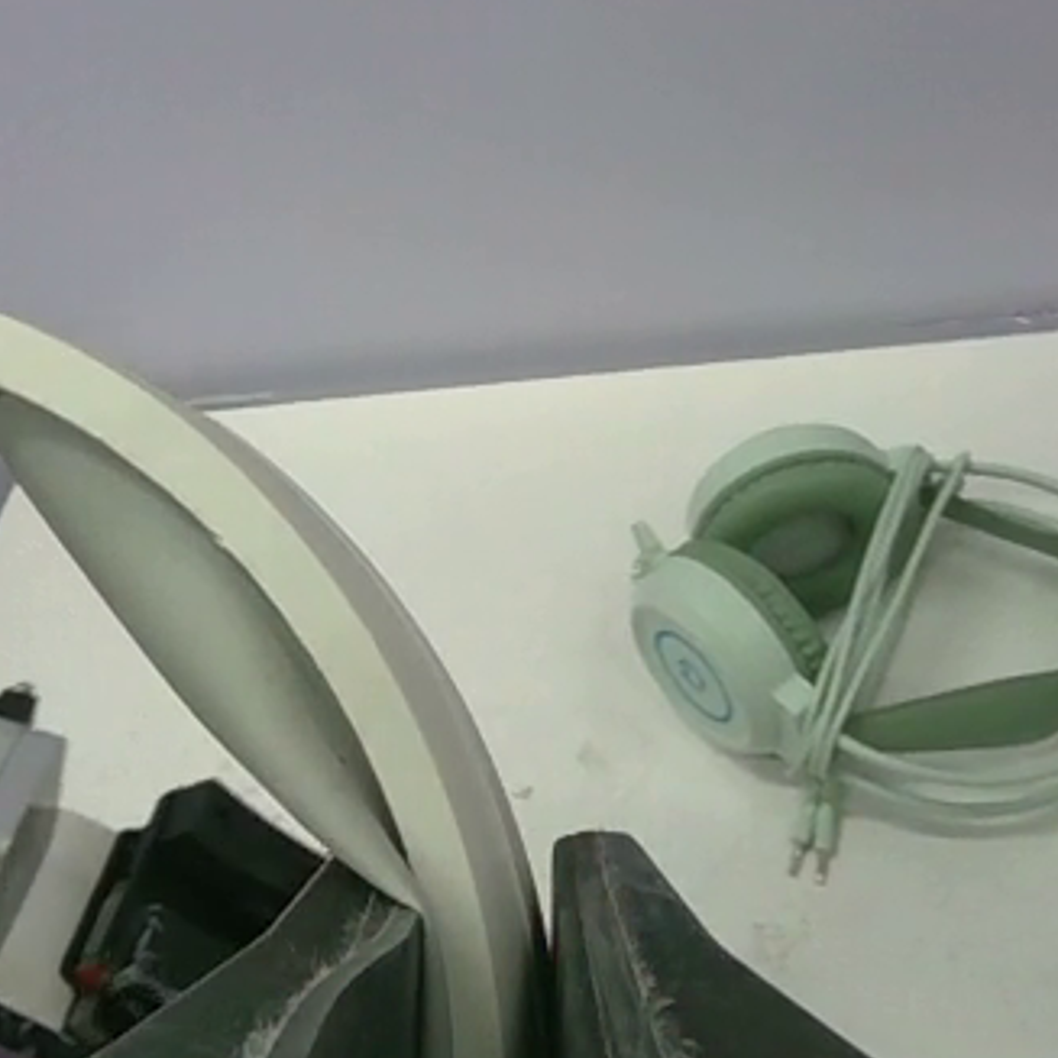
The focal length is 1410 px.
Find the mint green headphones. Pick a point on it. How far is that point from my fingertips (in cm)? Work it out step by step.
Where the fingertips would meet: pixel (488, 849), depth ~ 14.9 cm
Mint green headphones: pixel (807, 548), depth ~ 63.9 cm
Ahead = object depth - fingertip depth = 63.9 - 14.9 = 49.0 cm
Right of the fingertips ~ 13.5 cm
Down from the fingertips ~ -7.7 cm
Distance = sqrt(ahead**2 + right**2 + down**2) = sqrt(49.0**2 + 13.5**2 + (-7.7)**2) = 51.4 cm
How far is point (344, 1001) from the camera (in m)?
0.091
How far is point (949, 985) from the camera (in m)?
0.576
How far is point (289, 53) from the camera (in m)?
0.700
